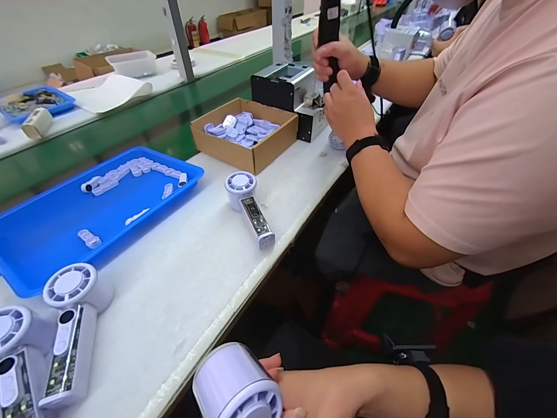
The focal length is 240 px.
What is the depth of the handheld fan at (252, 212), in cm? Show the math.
Edge pixels: (237, 171), (264, 250)
True size ≈ 15.0 cm
Size in pixels = sqrt((264 - 237)^2 + (250 - 171)^2) = 83 px
Depth = focal length * true size / size in pixels = 240 * 15.0 / 83 = 43.4 cm
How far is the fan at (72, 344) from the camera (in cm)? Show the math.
Edge pixels: (79, 262), (74, 404)
True size ≈ 17.2 cm
Size in pixels = sqrt((79 - 74)^2 + (404 - 262)^2) = 142 px
Depth = focal length * true size / size in pixels = 240 * 17.2 / 142 = 29.1 cm
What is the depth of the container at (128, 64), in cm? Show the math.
Edge pixels: (109, 64), (156, 56)
True size ≈ 19.0 cm
Size in pixels = sqrt((156 - 109)^2 + (64 - 56)^2) = 48 px
Depth = focal length * true size / size in pixels = 240 * 19.0 / 48 = 95.0 cm
